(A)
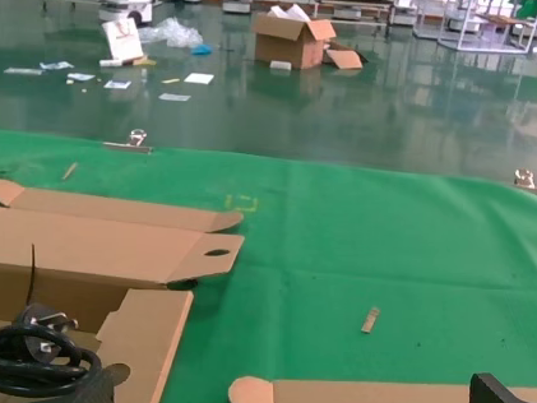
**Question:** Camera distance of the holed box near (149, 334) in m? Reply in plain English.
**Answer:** Roughly 0.34 m from the viewpoint.

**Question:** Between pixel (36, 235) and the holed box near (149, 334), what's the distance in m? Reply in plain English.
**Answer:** My estimate is 0.21 m.

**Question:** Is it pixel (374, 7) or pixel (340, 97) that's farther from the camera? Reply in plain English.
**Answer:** Pixel (374, 7), it's more distant.

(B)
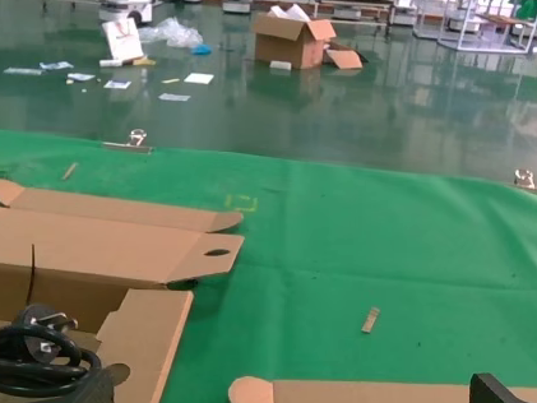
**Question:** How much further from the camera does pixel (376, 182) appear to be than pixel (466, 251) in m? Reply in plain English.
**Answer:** Roughly 0.14 m farther from the camera.

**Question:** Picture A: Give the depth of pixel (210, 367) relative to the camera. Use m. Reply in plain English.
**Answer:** The depth is 0.39 m.

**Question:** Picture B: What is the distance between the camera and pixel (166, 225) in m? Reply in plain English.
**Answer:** Roughly 0.57 m.

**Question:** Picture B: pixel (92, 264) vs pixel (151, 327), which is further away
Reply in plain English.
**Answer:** The farther one is pixel (92, 264).

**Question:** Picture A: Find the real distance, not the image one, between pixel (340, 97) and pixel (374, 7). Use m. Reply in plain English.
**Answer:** 2.46 m or so.

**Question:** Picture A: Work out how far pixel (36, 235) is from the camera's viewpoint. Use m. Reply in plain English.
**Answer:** Around 0.49 m.

